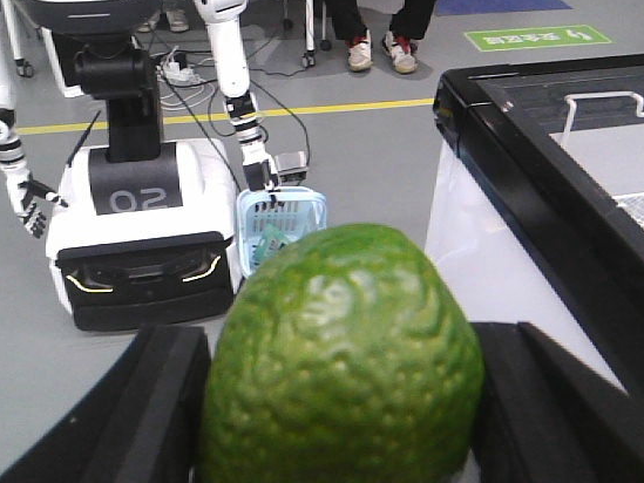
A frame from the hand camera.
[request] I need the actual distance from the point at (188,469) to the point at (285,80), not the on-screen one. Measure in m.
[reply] I get 2.93 m.
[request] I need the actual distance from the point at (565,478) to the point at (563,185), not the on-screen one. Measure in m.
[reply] I get 0.61 m.
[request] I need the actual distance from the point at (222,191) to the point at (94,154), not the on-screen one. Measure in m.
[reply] I get 0.33 m.
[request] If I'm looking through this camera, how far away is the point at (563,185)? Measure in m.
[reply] Maybe 0.63 m.
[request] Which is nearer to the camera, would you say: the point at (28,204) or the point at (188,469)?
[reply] It looks like the point at (188,469) is nearer.
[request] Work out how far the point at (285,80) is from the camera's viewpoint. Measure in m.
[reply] Somewhere near 2.90 m.
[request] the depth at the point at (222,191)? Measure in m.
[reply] Its depth is about 1.59 m.
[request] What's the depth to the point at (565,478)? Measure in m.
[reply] Looks like 0.08 m.
